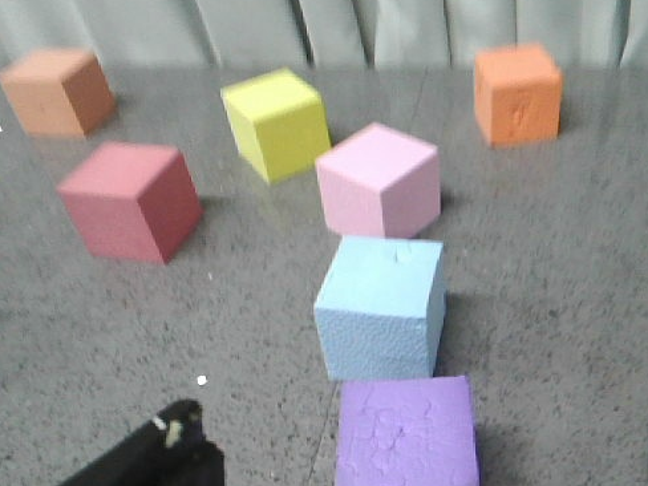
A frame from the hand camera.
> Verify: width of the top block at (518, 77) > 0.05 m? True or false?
True
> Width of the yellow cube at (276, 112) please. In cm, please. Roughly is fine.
Best guess: 8 cm.
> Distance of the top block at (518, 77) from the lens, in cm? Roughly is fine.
52 cm from the camera.
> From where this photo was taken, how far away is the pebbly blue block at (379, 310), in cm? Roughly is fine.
Estimated at 34 cm.
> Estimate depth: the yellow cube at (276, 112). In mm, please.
I'd estimate 501 mm.
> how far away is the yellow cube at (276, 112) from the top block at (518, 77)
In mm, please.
Best guess: 192 mm.
